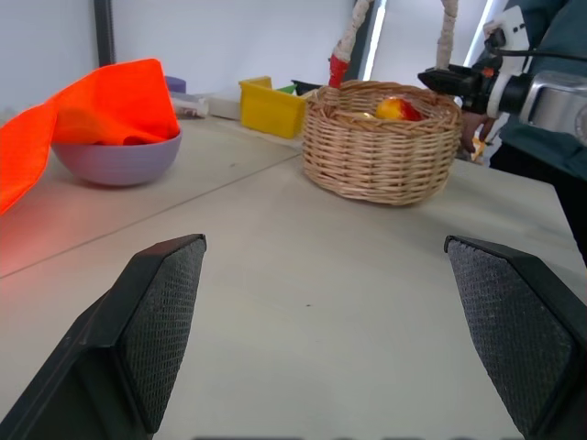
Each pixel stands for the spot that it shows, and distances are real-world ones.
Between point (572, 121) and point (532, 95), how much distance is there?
0.156 ft

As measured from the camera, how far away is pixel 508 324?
0.246ft

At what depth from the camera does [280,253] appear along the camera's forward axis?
31.3cm

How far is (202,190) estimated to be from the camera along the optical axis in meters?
0.405

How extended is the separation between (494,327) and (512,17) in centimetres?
46.8

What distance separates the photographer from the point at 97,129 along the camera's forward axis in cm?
31.8

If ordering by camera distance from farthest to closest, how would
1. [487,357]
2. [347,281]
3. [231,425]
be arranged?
[347,281], [231,425], [487,357]

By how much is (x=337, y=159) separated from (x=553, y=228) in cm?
29.6

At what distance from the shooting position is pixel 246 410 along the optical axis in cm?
17.9

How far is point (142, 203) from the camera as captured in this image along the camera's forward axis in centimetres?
35.9

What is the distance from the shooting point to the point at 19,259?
25.6cm

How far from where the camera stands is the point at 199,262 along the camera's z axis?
0.100 metres

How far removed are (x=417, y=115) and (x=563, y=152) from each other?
51.4 centimetres

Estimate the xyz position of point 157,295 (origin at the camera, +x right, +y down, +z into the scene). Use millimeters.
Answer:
(-27, 15, 72)

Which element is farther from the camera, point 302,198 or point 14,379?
point 302,198

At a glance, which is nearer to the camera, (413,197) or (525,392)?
(525,392)

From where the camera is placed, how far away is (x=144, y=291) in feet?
0.221

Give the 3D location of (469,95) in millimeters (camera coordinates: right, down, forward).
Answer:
(207, -149, 426)

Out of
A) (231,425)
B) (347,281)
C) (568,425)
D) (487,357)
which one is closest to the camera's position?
(568,425)

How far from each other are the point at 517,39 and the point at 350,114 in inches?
8.67

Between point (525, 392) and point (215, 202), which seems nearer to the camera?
point (525, 392)

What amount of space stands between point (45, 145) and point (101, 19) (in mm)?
739

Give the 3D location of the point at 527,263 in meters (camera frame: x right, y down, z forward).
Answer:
(0.049, 0.009, 0.075)
